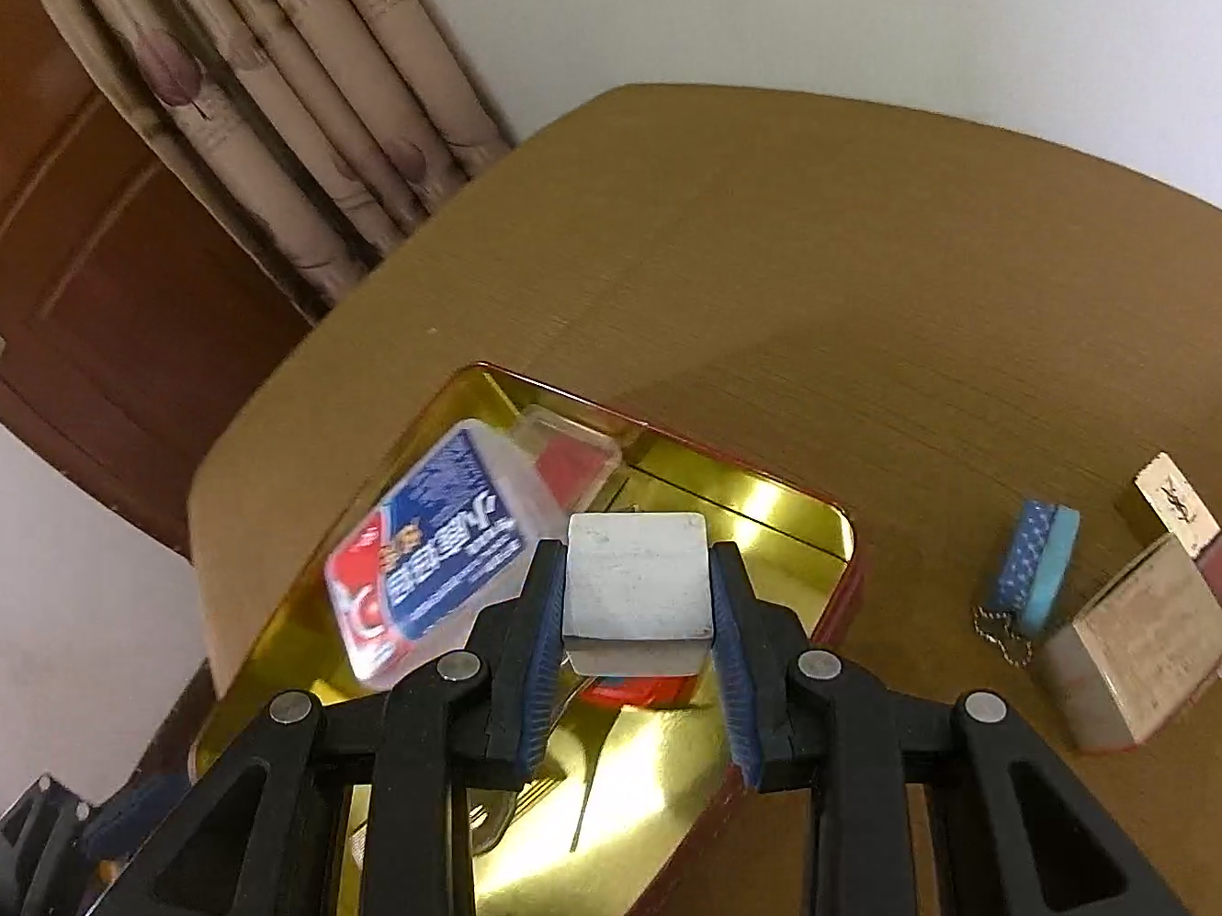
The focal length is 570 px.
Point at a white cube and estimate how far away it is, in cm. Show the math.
Location: (636, 608)
Edge pixels: (565, 594), (709, 594)
Apparent size = 709 - 565 = 144 px
True size ≈ 2.8 cm
Distance = focal length * true size / apparent size = 570 * 2.8 / 144 = 11.1 cm
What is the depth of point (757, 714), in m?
0.075
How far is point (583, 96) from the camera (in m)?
0.619
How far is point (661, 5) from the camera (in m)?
0.425
